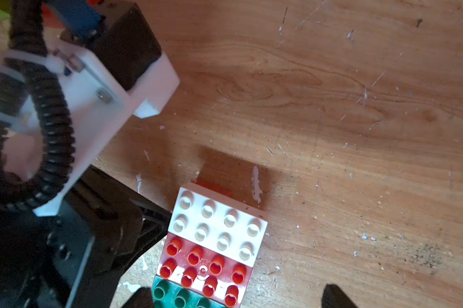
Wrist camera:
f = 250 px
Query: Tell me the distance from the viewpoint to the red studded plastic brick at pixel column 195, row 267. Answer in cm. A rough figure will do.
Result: 18
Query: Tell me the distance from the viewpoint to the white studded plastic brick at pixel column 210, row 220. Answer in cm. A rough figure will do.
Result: 17
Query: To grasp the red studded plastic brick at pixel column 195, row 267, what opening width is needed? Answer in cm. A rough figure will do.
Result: 3
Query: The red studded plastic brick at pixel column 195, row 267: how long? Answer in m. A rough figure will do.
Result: 0.06
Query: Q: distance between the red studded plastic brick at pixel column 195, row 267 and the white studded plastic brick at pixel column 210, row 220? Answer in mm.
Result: 34
